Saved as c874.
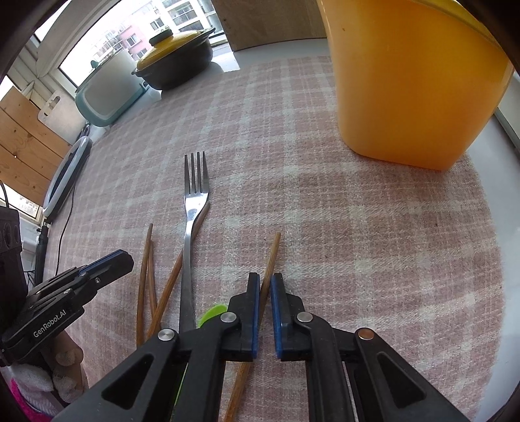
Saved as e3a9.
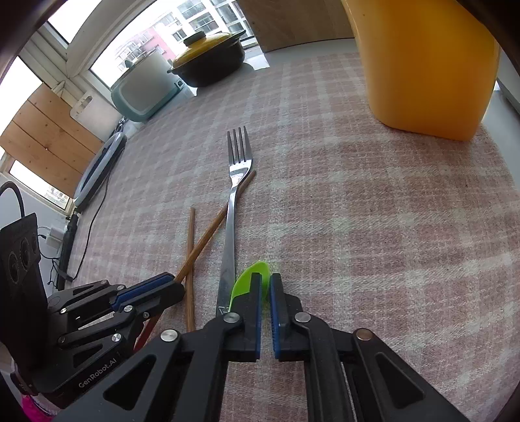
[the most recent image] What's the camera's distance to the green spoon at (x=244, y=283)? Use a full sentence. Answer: As far as I can tell, the green spoon at (x=244, y=283) is 5.0 inches from the camera.
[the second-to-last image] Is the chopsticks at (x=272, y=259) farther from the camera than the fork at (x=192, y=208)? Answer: no
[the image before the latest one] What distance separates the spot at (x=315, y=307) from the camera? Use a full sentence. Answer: From where the picture was taken, the spot at (x=315, y=307) is about 4.7 inches away.
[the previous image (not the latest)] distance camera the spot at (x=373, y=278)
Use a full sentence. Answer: The spot at (x=373, y=278) is at a depth of 4.5 inches.
